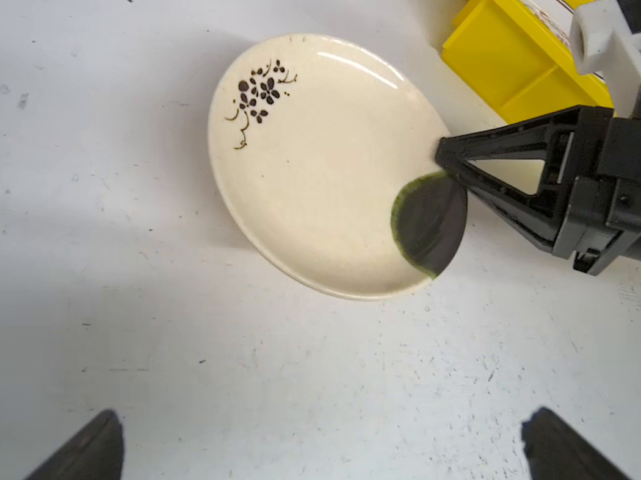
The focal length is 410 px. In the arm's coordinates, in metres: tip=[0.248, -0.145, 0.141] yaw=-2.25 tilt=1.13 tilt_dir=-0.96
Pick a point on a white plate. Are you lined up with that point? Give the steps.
White plate: at (322, 128)
Going straight down, the gripper lands at: (178, 457)
Gap right in the image: about 0.036 m
Gap up in the image: about 0.148 m
Image right, in the arm's axes = (cos(yaw), sin(yaw)) = (cos(-2.25), sin(-2.25)) = (-0.628, -0.778)
Image up, in the arm's axes = (-sin(yaw), cos(yaw)) = (0.778, -0.628)
Move = gap right * image right + gap up * image up = 0.036 * (-0.628, -0.778) + 0.148 * (0.778, -0.628) = (0.093, -0.121) m
Target = tip + move = (0.248, -0.145) + (0.093, -0.121) = (0.341, -0.266) m
Distance to move = sqrt(0.093^2 + (-0.121)^2) = 0.153 m
Lined up (within 0.02 m)? 0.153 >= 0.02, so no
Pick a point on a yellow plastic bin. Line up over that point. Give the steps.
Yellow plastic bin: at (505, 49)
Going straight down, the gripper lands at: (178, 457)
Gap right in the image: about 0.264 m
Gap up in the image: about 0.354 m
Image right, in the arm's axes = (cos(yaw), sin(yaw)) = (cos(-2.25), sin(-2.25)) = (-0.628, -0.778)
Image up, in the arm's axes = (-sin(yaw), cos(yaw)) = (0.778, -0.628)
Move = gap right * image right + gap up * image up = 0.264 * (-0.628, -0.778) + 0.354 * (0.778, -0.628) = (0.110, -0.428) m
Target = tip + move = (0.248, -0.145) + (0.110, -0.428) = (0.358, -0.573) m
Distance to move = sqrt(0.110^2 + (-0.428)^2) = 0.442 m
Lined up before moving (within 0.02 m)? 0.442 >= 0.02, so no
